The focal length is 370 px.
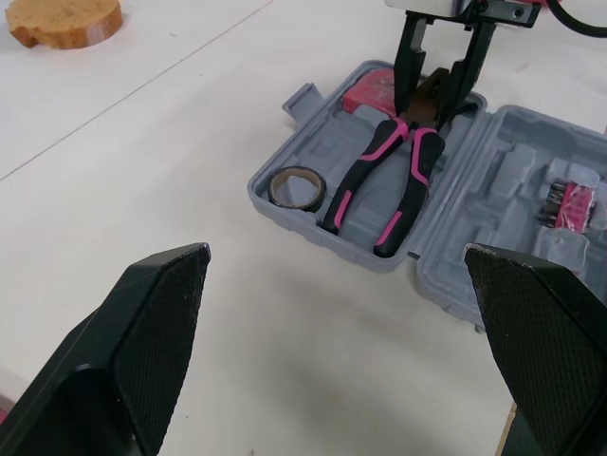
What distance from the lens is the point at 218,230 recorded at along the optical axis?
26.5 cm

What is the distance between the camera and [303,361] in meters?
0.211

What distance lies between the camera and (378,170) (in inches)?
11.40

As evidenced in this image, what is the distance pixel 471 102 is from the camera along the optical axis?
0.320 m

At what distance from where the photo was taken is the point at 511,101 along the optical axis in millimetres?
347

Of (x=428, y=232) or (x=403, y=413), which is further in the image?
(x=428, y=232)

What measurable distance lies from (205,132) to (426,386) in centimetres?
26.4

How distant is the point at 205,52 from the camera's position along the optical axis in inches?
16.15

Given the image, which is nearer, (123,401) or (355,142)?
(123,401)

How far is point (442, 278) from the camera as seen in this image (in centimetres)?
21.9

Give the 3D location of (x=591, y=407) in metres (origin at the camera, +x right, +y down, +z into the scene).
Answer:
(0.046, 0.029, 0.058)

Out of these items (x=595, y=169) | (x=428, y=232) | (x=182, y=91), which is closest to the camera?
(x=428, y=232)

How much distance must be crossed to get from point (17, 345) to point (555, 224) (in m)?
0.354

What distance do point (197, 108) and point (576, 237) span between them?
0.323 metres

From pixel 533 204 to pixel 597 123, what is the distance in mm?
136

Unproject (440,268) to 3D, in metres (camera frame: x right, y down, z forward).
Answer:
(0.085, 0.026, 0.233)

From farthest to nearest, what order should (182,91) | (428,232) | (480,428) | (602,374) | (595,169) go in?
(182,91) → (595,169) → (428,232) → (480,428) → (602,374)

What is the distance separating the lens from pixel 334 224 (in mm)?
254

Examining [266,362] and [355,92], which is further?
[355,92]

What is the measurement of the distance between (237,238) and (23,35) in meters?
0.380

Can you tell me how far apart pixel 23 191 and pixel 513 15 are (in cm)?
38.3

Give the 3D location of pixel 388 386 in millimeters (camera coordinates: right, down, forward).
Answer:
(46, 88, 202)

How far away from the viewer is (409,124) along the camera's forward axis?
306 mm
